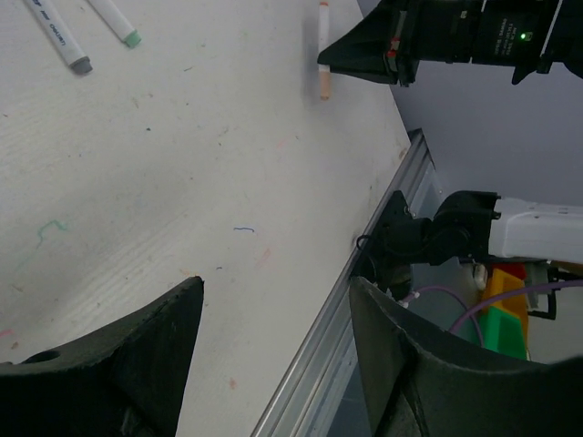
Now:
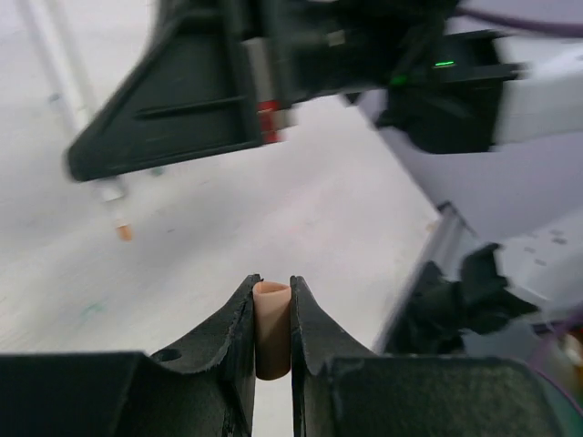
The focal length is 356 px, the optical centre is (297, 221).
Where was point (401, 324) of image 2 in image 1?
[368, 252]
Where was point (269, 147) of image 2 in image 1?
[265, 33]
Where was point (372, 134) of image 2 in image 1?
hidden
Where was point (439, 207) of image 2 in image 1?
[409, 133]
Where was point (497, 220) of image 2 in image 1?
[461, 157]
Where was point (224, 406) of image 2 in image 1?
on the gripper
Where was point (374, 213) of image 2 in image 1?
[358, 133]
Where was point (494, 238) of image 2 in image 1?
[451, 174]
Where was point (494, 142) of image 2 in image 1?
moved
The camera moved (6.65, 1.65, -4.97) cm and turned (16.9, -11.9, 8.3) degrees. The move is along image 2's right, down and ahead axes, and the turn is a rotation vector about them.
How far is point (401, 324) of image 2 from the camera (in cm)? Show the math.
In image 1: (368, 252)
Lens distortion: small
Without the rotation = (368, 252) rotated by (-16.9, 11.9, -8.3) degrees = (471, 352)
Parallax in x = 471 - 401 = 70 px
Pixels from centre = 471 - 297 = 174 px
Depth = (focal length * move right - pixels from centre * move ahead) / parallax = (356 * 6.65 - 174 * (-4.97)) / 70 = (2367.4 - (-864.78)) / 70 = 3232.18 / 70 = 46.2 cm
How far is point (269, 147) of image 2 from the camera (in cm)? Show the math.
In image 1: (265, 33)
Lens distortion: small
Without the rotation = (265, 33) rotated by (-16.9, 11.9, -8.3) degrees = (322, 153)
Parallax in x = 322 - 269 = 53 px
Pixels from centre = 322 - 297 = 25 px
Depth = (focal length * move right - pixels from centre * move ahead) / parallax = (356 * 6.65 - 25 * (-4.97)) / 53 = (2367.4 - (-124.25)) / 53 = 2491.65 / 53 = 47.0 cm
